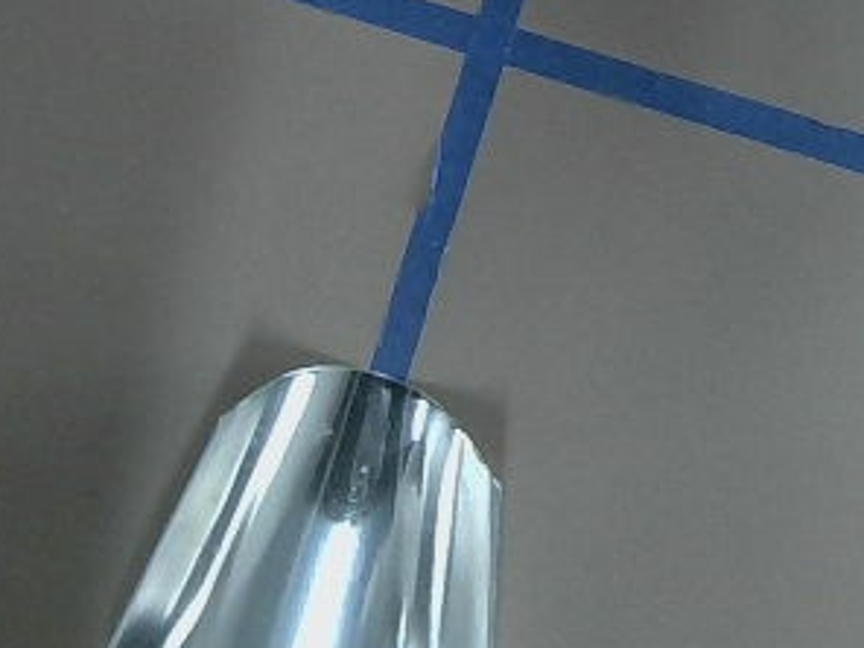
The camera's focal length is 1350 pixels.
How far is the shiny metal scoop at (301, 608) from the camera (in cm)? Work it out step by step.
Actual size ~ 8.8 cm
Endpoints: (131, 598), (492, 621)
Apparent size = sqrt((492 - 131)**2 + (621 - 598)**2) = 362 px
Distance from the camera = focal length * actual size / apparent size = 1350 * 8.8 / 362 = 32.8 cm
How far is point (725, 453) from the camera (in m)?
0.35
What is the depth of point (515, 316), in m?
0.35
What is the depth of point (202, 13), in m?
0.34
